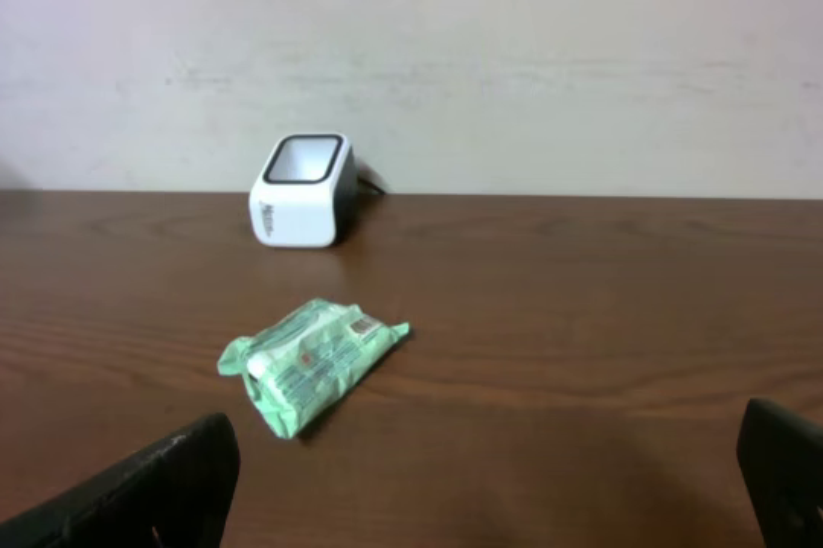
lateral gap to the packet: 11.0 cm to the left
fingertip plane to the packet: 18.1 cm
